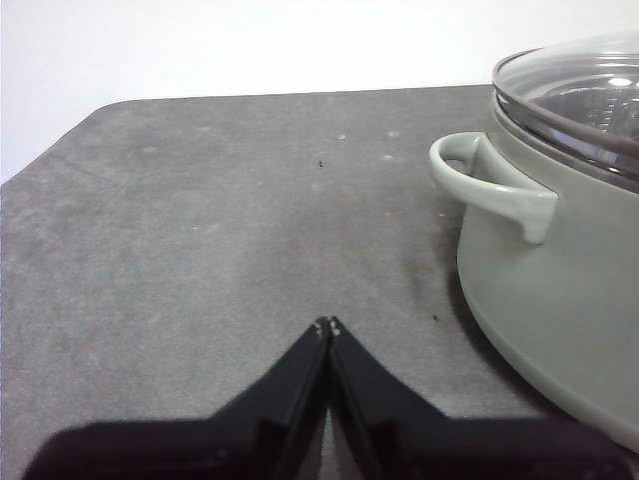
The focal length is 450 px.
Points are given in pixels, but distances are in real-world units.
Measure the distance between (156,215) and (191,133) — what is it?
215mm

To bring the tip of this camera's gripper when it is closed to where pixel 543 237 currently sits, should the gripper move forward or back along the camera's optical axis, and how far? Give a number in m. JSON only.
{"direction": "forward", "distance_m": 0.061}

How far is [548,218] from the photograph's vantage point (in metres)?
0.19

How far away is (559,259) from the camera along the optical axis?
0.19 meters

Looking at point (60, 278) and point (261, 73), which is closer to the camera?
point (60, 278)

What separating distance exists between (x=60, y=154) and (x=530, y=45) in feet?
2.27

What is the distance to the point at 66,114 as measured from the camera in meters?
0.76

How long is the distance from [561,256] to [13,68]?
0.84m

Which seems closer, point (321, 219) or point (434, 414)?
point (434, 414)

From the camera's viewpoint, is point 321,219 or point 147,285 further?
point 321,219

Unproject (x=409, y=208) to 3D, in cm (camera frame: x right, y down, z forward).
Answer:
(7.6, -2.9, 41.4)

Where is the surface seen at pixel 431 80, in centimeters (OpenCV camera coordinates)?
(16.9, -25.9, 73.5)

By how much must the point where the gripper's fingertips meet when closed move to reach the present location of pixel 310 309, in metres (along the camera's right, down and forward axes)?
(-0.012, 0.020, 0.176)

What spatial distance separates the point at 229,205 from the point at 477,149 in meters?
0.26

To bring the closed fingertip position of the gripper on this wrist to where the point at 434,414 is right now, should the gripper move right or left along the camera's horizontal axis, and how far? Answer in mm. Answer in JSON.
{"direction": "right", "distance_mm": 19}

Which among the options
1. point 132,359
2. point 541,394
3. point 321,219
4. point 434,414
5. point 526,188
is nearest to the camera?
point 434,414

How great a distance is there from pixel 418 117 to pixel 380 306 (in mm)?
381

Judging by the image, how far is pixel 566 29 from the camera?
70.2 centimetres

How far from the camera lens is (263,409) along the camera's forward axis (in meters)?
0.08

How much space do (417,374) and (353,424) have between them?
188mm

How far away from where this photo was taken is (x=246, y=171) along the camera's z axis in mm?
496

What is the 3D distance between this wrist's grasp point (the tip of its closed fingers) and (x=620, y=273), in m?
0.12

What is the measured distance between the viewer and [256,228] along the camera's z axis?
0.40m

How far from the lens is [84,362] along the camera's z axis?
10.98 inches

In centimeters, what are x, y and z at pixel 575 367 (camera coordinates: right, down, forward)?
(10.9, 5.6, 20.0)

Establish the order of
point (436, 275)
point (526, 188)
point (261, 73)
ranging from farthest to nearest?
point (261, 73)
point (436, 275)
point (526, 188)

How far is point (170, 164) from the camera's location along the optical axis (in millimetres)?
522
